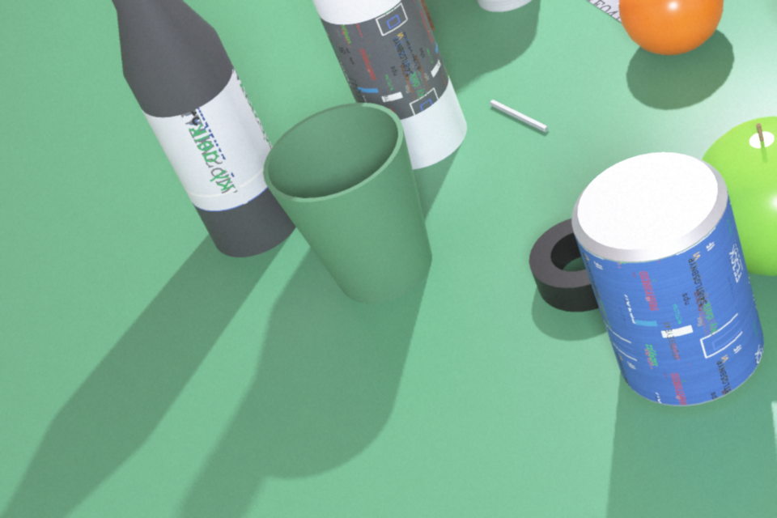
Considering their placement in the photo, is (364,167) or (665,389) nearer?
(665,389)

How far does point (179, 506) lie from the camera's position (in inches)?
33.75

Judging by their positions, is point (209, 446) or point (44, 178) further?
point (44, 178)

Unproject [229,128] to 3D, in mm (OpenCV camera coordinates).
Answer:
(-94, -77, 936)

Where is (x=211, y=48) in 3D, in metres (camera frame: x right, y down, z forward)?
(-0.101, -0.121, 0.914)

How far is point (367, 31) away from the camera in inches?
36.78

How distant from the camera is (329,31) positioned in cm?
94.8

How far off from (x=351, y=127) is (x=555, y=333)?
0.562 ft

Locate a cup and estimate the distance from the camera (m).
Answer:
(363, 217), 0.869 m

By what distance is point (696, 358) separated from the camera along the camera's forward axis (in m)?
0.765

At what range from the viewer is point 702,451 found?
770mm

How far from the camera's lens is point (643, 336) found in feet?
2.496

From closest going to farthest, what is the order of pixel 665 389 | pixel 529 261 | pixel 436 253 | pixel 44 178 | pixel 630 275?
pixel 630 275, pixel 665 389, pixel 529 261, pixel 436 253, pixel 44 178

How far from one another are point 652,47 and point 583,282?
0.201 metres

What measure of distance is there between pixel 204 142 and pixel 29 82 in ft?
1.179

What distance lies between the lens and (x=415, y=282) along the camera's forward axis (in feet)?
3.025

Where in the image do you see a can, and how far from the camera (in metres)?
(670, 278), 0.730 metres

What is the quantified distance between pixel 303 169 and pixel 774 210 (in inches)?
10.93

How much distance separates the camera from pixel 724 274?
74.4cm
